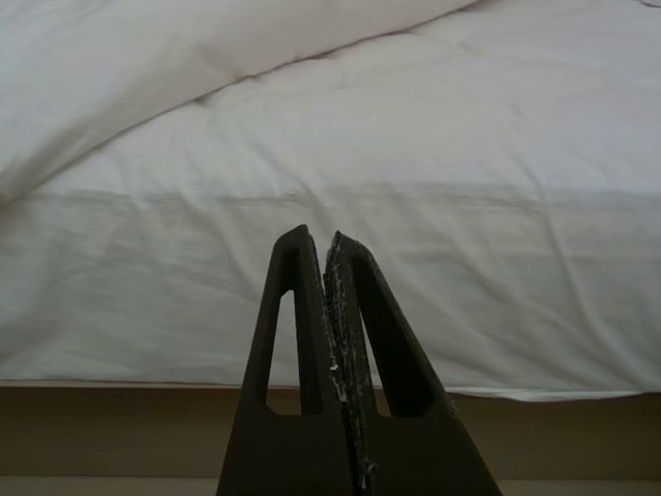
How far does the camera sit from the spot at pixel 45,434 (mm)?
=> Approximately 732 mm
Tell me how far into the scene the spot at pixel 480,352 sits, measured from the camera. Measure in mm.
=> Approximately 547 mm
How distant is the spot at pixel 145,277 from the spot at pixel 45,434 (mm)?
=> Approximately 404 mm
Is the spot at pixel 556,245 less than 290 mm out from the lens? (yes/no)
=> No
